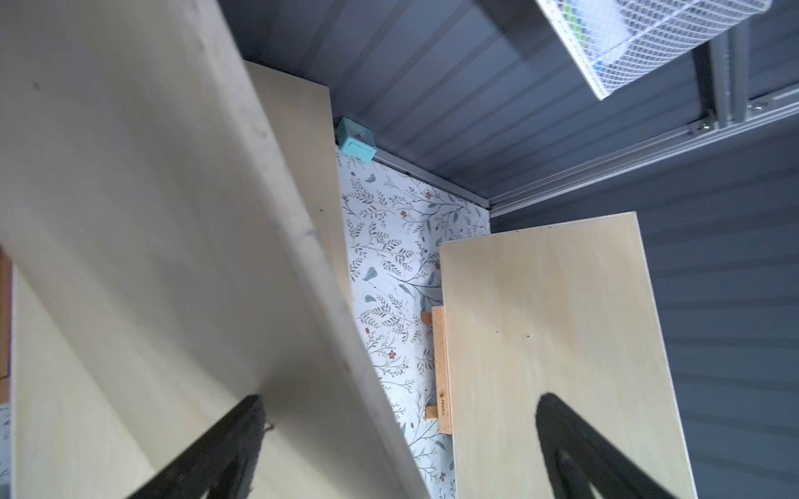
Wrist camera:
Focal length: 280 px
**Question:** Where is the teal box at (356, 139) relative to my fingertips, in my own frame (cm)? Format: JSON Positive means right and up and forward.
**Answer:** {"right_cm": -7.1, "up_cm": 2.9, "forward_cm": 43.2}

